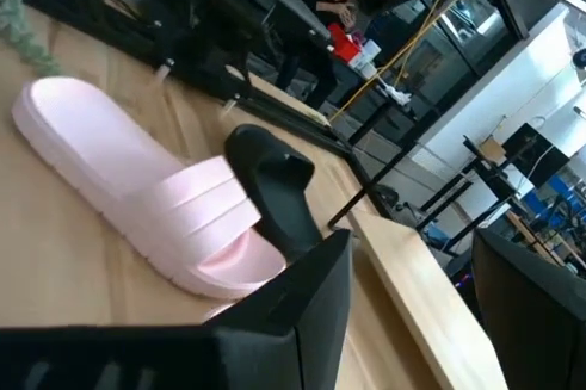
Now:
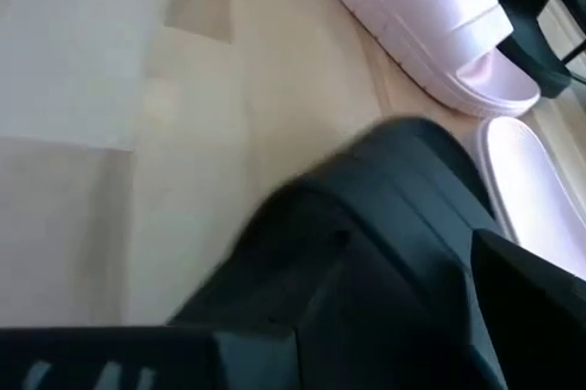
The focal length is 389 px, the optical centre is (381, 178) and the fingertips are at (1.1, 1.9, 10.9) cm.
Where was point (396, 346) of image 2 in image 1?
out of view
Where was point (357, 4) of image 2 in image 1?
[105, 207]
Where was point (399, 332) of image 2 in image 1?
out of view
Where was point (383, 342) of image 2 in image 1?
out of view
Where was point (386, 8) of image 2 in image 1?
[130, 216]
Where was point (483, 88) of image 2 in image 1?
[225, 275]
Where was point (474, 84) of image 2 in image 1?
[217, 271]
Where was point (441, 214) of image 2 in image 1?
out of view
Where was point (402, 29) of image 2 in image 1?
[146, 233]
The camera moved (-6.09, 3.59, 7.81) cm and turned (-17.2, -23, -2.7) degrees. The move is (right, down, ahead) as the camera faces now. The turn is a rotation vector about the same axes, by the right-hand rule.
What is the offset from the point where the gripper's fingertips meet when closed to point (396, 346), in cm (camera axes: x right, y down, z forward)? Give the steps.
In image 1: out of view, so can't triangulate
Depth by eye ≈ 9.2 cm
Right of the camera = (x - centre x) × depth / focal length = (396 - 381) × 9.2 / 389 = 0.4 cm
Down from the camera = (y - centre y) × depth / focal length = (346 - 178) × 9.2 / 389 = 4.0 cm
From the fingertips = (right, down, depth) - fingertips = (0.4, 4.0, 9.2) - (1.1, 1.9, 10.9) = (-0.7, 2.1, -1.7) cm
Between the fingers? maybe
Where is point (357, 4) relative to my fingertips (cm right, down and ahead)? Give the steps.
In image 1: (105, 207)
Lens distortion: small
With the camera's turn undone = (105, 207) rotated by (17.2, 23, 2.7) degrees = (294, 84)
Parallax in y = 84 - 4 = 80 px
Pixels from centre = 84 - 178 = -94 px
Depth = (focal length × move down - pixels from centre × move ahead) / parallax = (389 × 3.59 - (-94) × 7.81) / 80 = (1396.51 - (-734.14)) / 80 = 2130.65 / 80 = 26.6 cm
Right of the camera = (x - centre x) × depth / focal length = (357 - 381) × 26.6 / 389 = -1.6 cm
Down from the camera = (y - centre y) × depth / focal length = (4 - 178) × 26.6 / 389 = -11.9 cm
From the fingertips = (right, down, depth) - fingertips = (-1.6, -11.9, 26.6) - (1.1, 1.9, 10.9) = (-2.7, -13.8, 15.7) cm
Between the fingers? no
